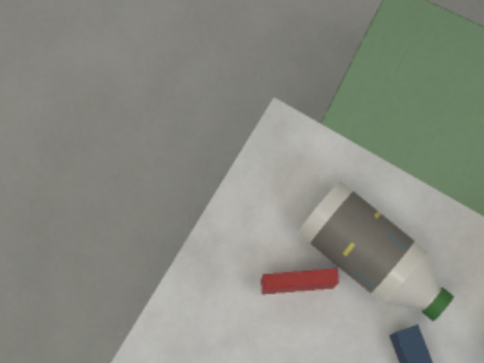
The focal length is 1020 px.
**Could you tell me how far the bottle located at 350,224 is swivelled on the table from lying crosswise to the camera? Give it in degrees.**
40 degrees

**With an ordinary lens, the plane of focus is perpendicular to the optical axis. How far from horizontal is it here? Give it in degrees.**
13 degrees

